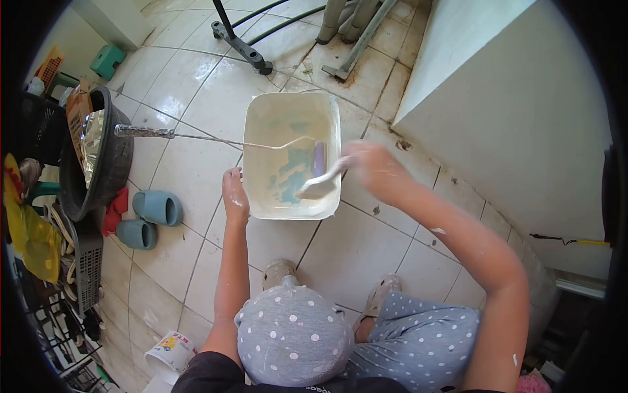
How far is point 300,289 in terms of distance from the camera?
8.75 inches

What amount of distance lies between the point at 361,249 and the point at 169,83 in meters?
1.003

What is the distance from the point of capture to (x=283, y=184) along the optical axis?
1.895ft

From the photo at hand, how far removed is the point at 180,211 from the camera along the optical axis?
1.835 ft

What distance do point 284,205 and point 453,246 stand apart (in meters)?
0.460

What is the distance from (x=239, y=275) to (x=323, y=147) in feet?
1.307

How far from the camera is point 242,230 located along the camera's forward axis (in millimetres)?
391

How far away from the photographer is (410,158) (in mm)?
601

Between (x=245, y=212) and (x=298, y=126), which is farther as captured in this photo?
(x=298, y=126)

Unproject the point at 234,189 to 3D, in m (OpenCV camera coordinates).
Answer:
(-0.161, -0.013, 0.398)

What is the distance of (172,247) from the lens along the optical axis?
574 mm

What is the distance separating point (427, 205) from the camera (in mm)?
238

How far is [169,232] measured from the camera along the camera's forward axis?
572 millimetres

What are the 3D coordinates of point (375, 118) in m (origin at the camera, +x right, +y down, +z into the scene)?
(0.211, -0.253, 0.602)

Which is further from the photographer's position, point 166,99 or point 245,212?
point 166,99

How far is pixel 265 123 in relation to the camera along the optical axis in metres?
0.555

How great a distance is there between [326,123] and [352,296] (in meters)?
0.539

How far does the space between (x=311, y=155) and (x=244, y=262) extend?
353 mm

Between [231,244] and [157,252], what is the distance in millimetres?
477

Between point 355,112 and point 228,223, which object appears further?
point 355,112

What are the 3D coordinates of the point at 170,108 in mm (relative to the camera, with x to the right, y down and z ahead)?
(-557, -347, 593)
